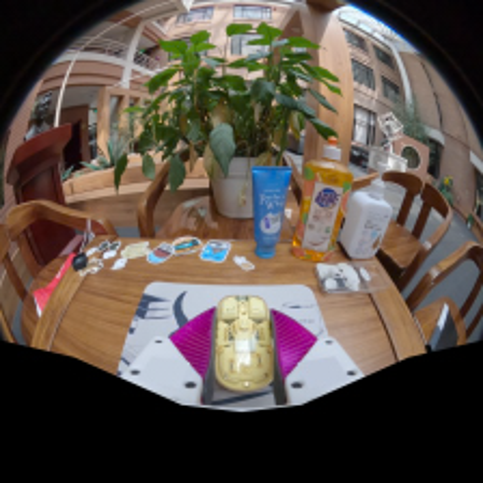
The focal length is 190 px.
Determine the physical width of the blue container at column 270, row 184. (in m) 0.046 meters
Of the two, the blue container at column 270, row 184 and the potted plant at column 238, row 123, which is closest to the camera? The blue container
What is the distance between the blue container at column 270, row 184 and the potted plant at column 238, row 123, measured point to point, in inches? 21.4 inches
